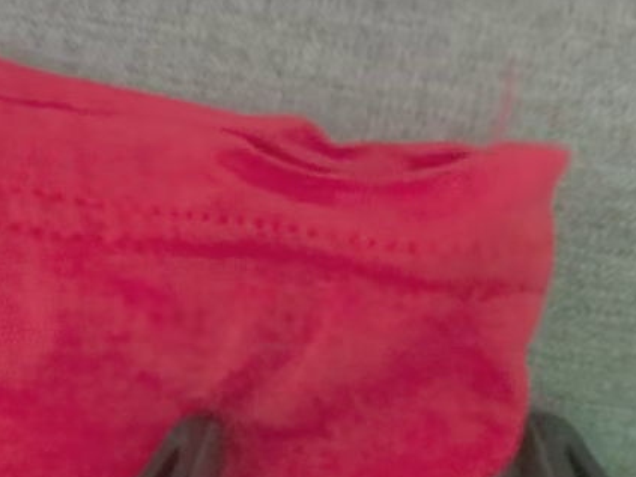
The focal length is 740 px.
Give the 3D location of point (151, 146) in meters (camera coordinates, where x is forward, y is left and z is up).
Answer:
(0.127, 0.027, 0.015)

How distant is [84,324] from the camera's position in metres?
0.120

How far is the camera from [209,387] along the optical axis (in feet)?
0.379

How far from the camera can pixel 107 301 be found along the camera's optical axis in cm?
11.9

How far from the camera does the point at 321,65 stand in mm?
137

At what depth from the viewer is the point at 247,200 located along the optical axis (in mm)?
118

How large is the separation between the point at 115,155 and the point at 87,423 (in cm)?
4.4

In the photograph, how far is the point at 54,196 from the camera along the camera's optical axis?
121 millimetres

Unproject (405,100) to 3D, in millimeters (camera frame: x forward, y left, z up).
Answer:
(131, -15, 24)

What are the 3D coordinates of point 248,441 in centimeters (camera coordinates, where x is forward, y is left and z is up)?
(11.4, 1.1, -3.2)

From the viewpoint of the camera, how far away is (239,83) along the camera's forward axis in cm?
14.5

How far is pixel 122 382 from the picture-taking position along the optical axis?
121 mm

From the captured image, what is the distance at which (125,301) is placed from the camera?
11.8 cm
